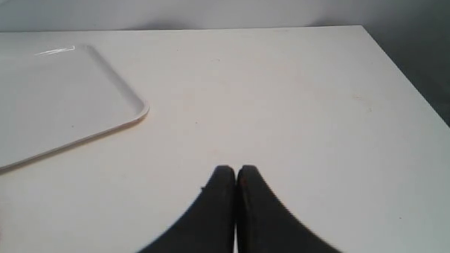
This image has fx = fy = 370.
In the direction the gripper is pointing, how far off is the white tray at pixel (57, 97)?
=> 36.5 cm
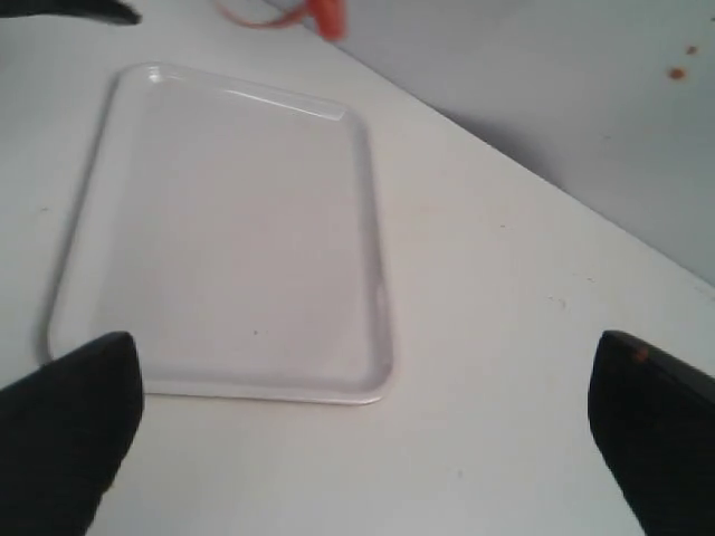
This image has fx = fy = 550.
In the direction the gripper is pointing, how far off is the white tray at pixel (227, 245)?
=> 24.1 cm
